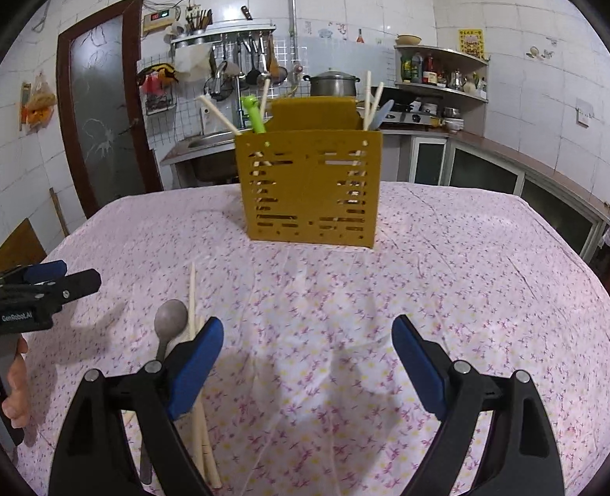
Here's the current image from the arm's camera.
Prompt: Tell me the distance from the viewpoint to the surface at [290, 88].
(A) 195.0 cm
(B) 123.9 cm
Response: (B)

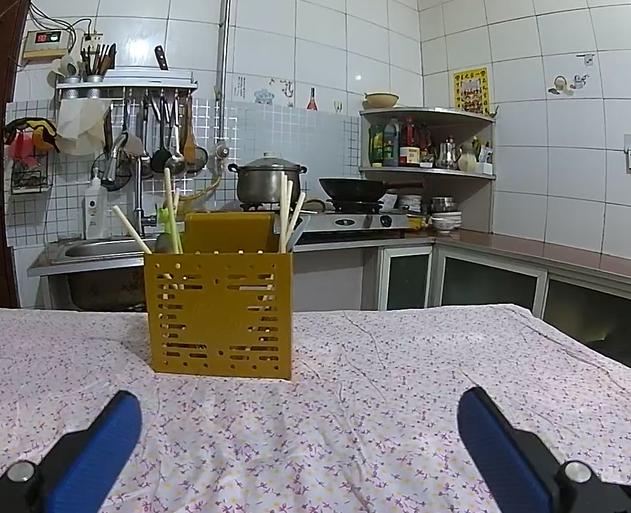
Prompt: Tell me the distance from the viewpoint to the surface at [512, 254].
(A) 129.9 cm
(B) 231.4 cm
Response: (A)

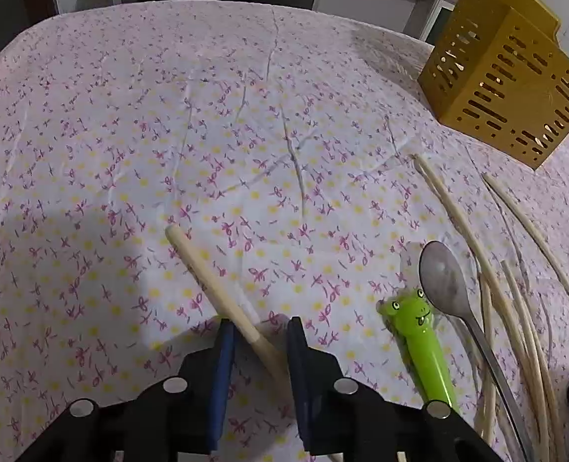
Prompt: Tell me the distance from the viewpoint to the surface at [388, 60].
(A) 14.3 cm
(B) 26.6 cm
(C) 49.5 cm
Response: (B)

